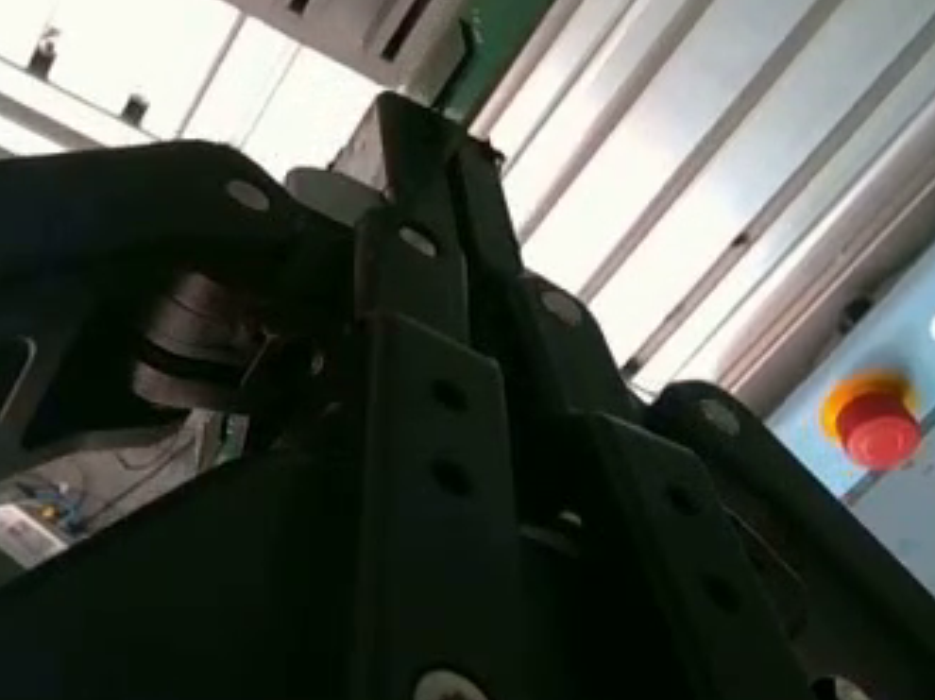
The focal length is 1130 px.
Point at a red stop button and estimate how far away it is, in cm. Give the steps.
Location: (879, 429)
Edges: (859, 394), (894, 465)
Apparent span = sqrt((894 - 859)**2 + (465 - 394)**2) = 79 px
True span ~ 3.0 cm
Distance = focal length * true span / apparent span = 1130 * 3.0 / 79 = 42.9 cm
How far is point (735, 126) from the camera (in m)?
0.429
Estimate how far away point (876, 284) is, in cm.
46.0
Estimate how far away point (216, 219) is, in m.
0.110
